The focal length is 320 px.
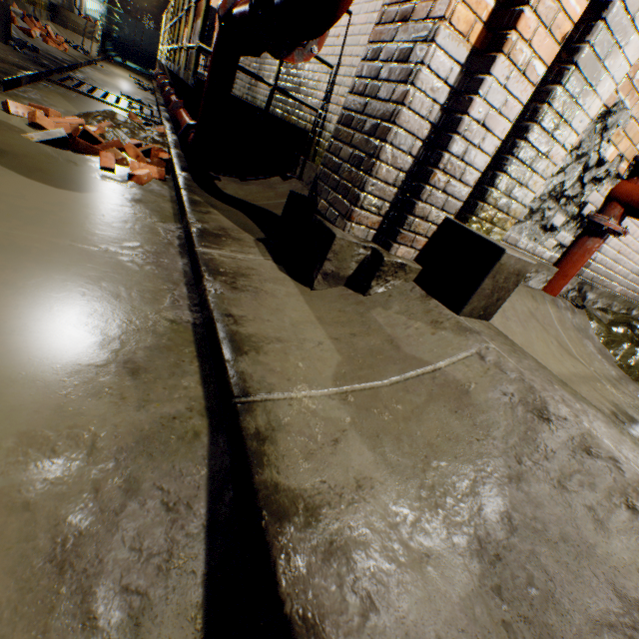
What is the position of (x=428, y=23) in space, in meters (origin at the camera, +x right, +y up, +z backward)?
(0.55, 1.48, -1.60)

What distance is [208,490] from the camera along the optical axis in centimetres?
104

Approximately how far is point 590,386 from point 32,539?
309 cm

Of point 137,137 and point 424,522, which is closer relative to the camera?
point 424,522

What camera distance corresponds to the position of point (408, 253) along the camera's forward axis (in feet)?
7.01

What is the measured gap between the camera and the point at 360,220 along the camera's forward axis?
2021mm

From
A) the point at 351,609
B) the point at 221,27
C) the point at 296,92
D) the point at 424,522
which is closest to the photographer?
the point at 351,609

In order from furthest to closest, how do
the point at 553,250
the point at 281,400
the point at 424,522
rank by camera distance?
the point at 553,250
the point at 281,400
the point at 424,522

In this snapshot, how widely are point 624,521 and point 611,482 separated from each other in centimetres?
13

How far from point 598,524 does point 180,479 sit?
1.40 m

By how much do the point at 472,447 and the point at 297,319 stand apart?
1.01m

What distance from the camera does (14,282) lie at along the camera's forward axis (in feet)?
4.47

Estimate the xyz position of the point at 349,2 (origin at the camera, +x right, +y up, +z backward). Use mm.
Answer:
(120, 1247, -1257)

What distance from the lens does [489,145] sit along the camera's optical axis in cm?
187

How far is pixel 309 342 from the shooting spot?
162 centimetres

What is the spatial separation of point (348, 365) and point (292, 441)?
54 centimetres

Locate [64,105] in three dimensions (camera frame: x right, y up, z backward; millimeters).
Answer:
(-3353, 2815, -4199)

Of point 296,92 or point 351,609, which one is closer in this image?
point 351,609

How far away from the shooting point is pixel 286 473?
1.00 metres

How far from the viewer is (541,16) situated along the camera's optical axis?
5.04 ft

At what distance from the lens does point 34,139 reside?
2750 mm

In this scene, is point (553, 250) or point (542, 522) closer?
point (542, 522)

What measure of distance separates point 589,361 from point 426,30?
2807 millimetres
